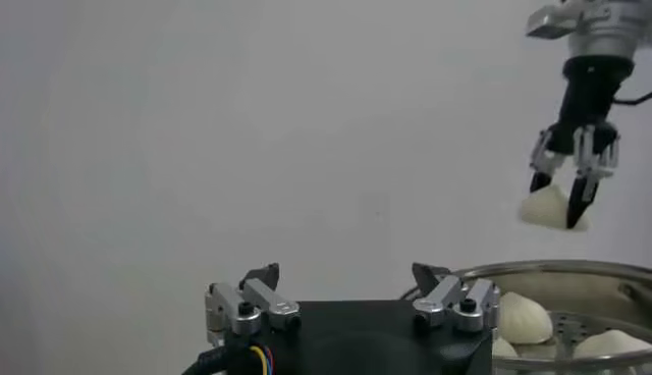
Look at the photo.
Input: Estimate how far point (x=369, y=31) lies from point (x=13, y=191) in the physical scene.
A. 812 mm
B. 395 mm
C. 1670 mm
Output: A
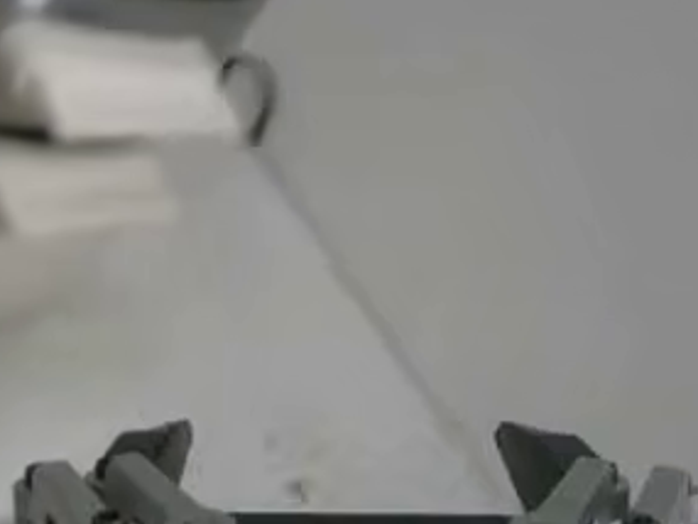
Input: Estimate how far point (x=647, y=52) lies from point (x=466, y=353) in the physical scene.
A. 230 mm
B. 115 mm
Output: A
